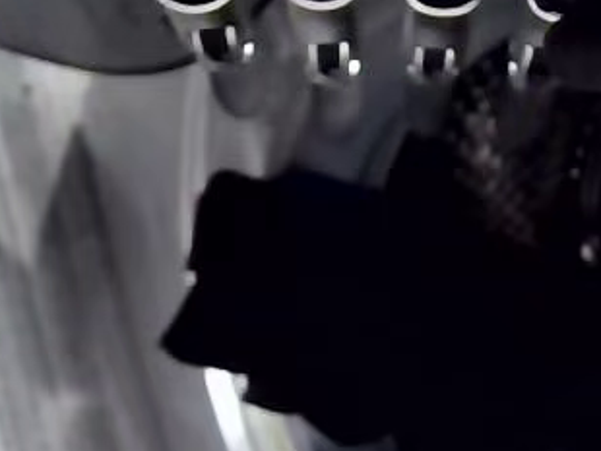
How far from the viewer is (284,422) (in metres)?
0.34

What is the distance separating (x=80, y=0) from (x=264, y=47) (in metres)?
0.11

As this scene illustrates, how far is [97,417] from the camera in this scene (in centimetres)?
56.7

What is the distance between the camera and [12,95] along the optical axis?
23.53 inches

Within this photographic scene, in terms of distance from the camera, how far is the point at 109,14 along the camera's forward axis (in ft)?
0.91

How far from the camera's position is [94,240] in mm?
602

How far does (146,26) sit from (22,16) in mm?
76

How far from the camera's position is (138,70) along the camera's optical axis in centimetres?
30.1

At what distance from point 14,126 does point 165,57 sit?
0.37 meters

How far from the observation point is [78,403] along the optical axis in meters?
0.56

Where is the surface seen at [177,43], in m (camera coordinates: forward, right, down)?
(0.274, -0.052, -0.079)

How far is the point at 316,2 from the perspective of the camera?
0.13 meters

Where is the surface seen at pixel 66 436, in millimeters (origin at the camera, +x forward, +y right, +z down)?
(551, -209, 192)

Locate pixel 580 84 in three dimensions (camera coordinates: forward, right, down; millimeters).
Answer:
(69, 34, -17)

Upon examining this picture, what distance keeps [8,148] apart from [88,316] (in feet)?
0.55

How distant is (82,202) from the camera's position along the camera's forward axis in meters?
0.60

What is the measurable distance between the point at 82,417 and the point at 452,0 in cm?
54.9
